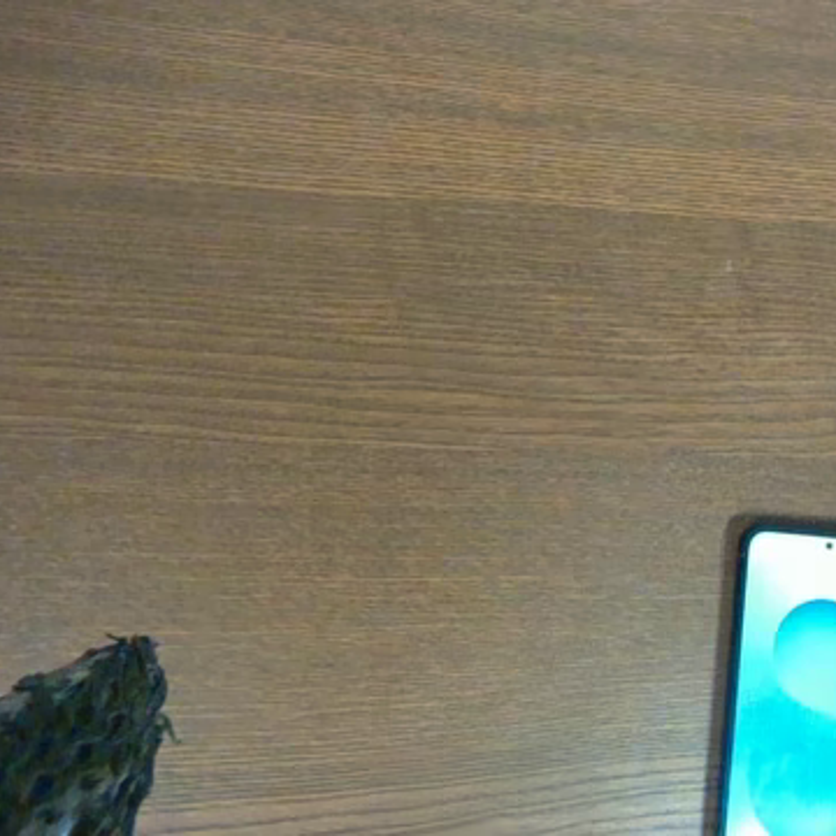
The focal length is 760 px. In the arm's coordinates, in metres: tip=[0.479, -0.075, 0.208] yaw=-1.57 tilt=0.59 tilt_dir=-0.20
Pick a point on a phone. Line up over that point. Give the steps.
Phone: at (825, 584)
Where the gripper would land: (443, 563)
Error right in the image ≈ 0.163 m
Error up in the image ≈ -0.007 m
Image right, in the arm's axes = (cos(yaw), sin(yaw)) = (cos(-1.57), sin(-1.57)) = (0.001, -1.000)
Image up, in the arm's axes = (-sin(yaw), cos(yaw)) = (1.000, 0.001)
Move = error right · image right + error up · image up = 0.163 · (0.001, -1.000) + (-0.007) · (1.000, 0.001) = (-0.007, -0.163) m
Target = tip + move = (0.479, -0.075) + (-0.007, -0.163) = (0.472, -0.238) m
Distance to move = √((-0.007)² + (-0.163)²) = 0.163 m
Already lined up (within 0.02 m)? 0.163 ≥ 0.02, so no
